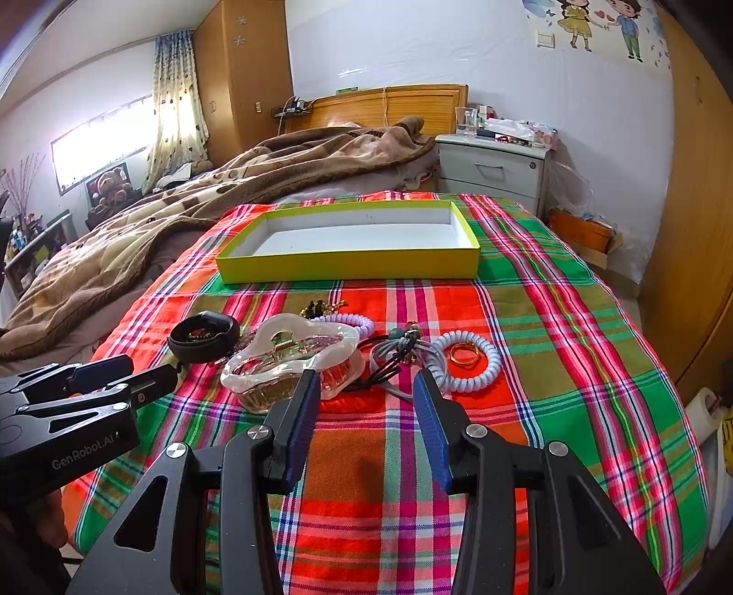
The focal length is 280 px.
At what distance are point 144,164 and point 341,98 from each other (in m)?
1.750

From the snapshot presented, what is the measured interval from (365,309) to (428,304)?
0.055 m

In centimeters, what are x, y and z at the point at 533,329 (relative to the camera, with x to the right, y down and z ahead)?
(14.2, 1.9, 20.6)

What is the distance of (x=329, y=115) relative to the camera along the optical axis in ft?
5.159

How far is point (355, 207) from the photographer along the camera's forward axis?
38.3cm

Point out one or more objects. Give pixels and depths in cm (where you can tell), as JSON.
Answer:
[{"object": "empty yellow-green box", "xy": [348, 268], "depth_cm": 27.2}, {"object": "purple coil tie", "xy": [348, 321]}, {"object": "white nightstand", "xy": [495, 170], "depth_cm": 80.8}, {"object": "white coil tie", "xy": [476, 362]}, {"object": "wooden wardrobe", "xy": [701, 229]}]

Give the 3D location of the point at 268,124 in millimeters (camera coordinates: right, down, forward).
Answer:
(-744, -1409, 1754)

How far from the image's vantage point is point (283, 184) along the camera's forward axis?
26.56 inches

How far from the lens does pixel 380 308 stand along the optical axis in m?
0.243

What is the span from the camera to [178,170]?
1873 mm

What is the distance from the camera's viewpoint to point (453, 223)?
13.95 inches

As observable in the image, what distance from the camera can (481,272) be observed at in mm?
278

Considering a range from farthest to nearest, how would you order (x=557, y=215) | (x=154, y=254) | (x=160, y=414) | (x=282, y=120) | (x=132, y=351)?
(x=282, y=120) > (x=557, y=215) > (x=154, y=254) > (x=132, y=351) > (x=160, y=414)

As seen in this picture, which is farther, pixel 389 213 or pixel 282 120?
pixel 282 120

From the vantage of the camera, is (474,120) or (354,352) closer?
(354,352)

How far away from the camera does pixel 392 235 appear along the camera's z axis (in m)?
0.354

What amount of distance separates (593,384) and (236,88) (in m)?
2.376

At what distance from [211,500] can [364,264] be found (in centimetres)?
23.1
